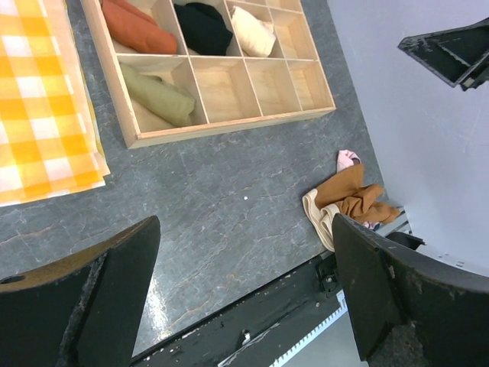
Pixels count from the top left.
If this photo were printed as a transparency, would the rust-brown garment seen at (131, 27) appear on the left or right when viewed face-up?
left
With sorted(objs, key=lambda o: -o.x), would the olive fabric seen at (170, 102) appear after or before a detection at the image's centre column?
after
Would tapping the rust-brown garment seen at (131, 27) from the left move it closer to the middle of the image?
yes
